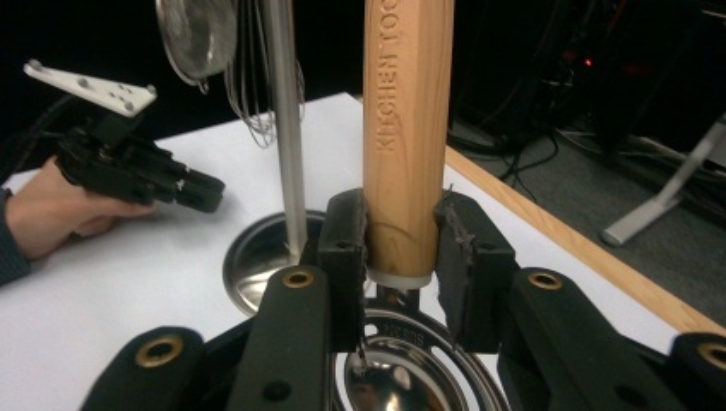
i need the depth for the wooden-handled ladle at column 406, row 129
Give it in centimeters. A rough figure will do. 9cm.
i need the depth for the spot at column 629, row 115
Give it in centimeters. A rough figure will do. 142cm.
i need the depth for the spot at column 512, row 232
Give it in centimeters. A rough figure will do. 43cm.
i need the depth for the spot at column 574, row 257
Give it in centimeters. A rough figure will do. 40cm.
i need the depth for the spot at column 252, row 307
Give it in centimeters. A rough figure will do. 33cm.
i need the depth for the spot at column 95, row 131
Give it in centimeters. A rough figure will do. 31cm.
